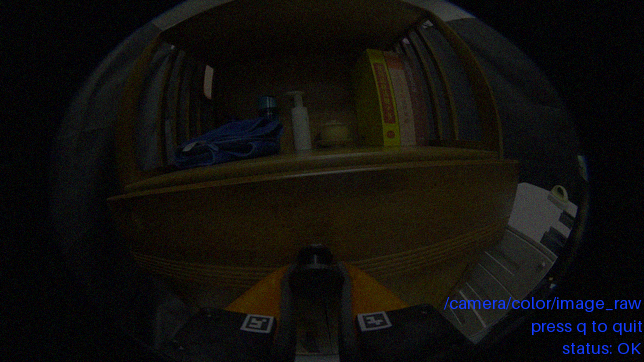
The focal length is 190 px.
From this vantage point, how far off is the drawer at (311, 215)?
134mm
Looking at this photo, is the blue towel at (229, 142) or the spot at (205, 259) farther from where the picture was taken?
The blue towel at (229, 142)
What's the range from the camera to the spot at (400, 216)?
141mm
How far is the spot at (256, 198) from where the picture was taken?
128mm
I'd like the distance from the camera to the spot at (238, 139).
249mm
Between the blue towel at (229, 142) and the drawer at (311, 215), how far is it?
195mm
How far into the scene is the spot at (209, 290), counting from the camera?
144mm
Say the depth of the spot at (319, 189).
130mm
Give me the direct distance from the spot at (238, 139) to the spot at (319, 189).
186mm
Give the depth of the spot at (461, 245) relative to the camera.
159mm
